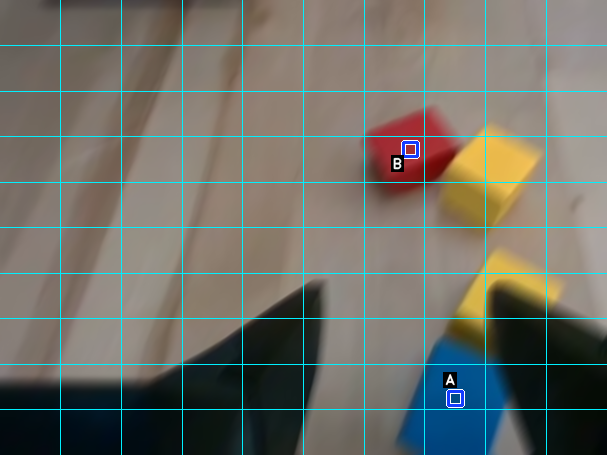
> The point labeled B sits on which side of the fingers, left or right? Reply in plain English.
Hmm, right.
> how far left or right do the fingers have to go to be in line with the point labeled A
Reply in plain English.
Maybe 2.1cm right.
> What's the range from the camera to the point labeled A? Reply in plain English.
Depth: 14.3cm.
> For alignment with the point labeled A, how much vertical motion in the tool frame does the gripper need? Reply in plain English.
Should be 5.0cm down.
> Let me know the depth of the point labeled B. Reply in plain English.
The point labeled B sits about 19.7cm away.
